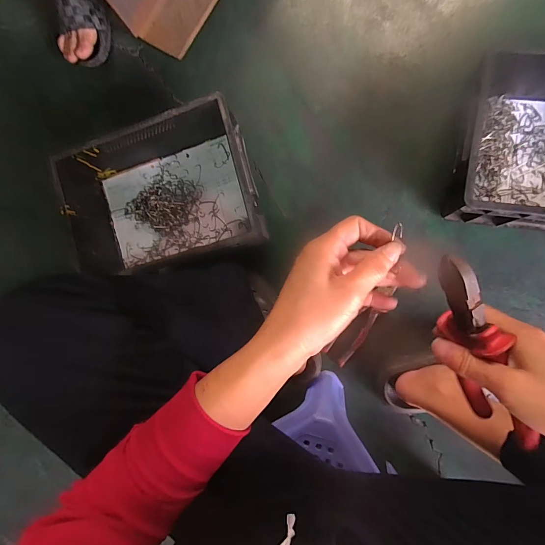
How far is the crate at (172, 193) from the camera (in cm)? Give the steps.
Opposite edges: (62, 213), (250, 163)
Real span: about 36.3 cm
Span in the image = sqrt((250 - 62)^2 + (213 - 163)^2) = 195 px
Focal length: about 330 px
Distance from the camera = focal length * real span / span in the image = 330 * 36.3 / 195 = 61.4 cm
